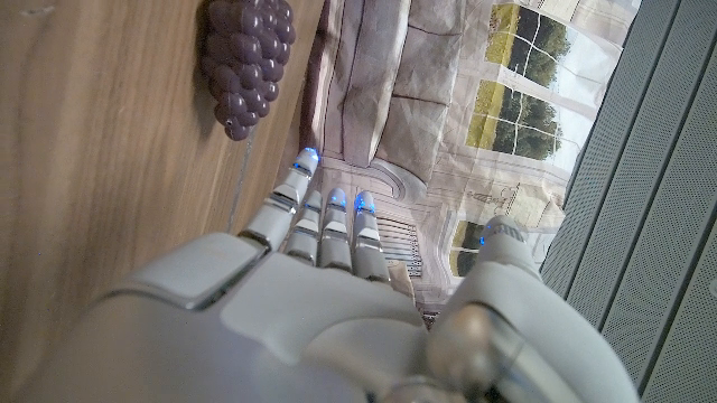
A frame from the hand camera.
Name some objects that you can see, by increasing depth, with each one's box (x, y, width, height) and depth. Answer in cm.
purple grape bunch: [201, 0, 95, 140], 19.0 cm
crumpled printed backdrop sheet: [302, 0, 338, 311], 63.0 cm
grey perforated panel: [541, 0, 138, 297], 123.1 cm

